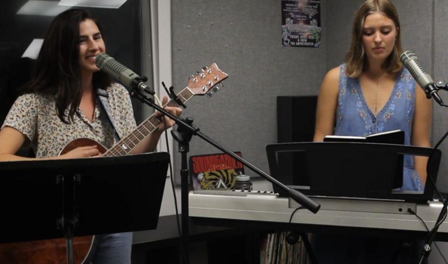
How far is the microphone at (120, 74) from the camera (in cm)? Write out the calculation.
Edges: (95, 58), (154, 93)
True size across the line of sight ≈ 24.4 cm
Apparent size = √((154 - 95)² + (93 - 58)²) = 69 px
Focal length ≈ 980 px
Distance = focal length × true size / apparent size = 980 × 24.4 / 69 = 346.6 cm
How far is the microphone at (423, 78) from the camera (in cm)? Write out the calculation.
Edges: (402, 64), (447, 105)
True size across the line of sight ≈ 20.6 cm
Apparent size = √((447 - 402)² + (105 - 64)²) = 61 px
Distance = focal length × true size / apparent size = 980 × 20.6 / 61 = 331.0 cm
